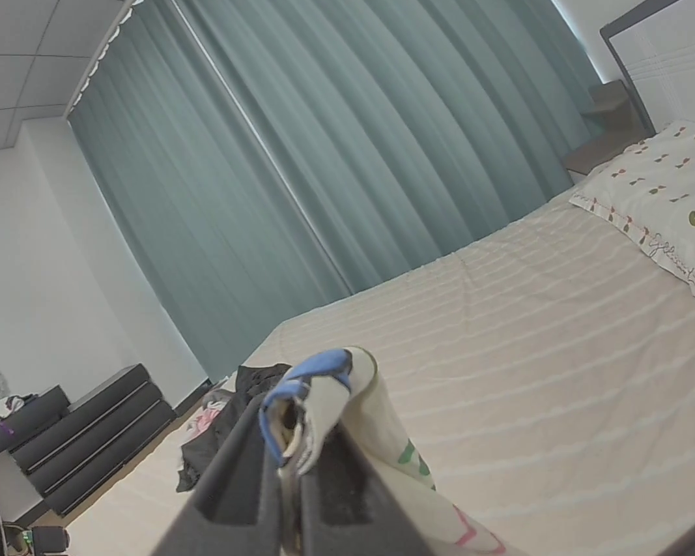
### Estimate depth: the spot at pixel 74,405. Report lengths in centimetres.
188.8 cm.

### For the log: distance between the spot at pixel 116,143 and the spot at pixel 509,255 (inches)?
111.6 in.

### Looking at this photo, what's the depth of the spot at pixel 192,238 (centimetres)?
229.9 cm.

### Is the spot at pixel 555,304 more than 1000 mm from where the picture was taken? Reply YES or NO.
NO.

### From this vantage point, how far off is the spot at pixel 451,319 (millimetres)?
957 mm.

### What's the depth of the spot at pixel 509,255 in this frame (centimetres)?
107.9 cm.

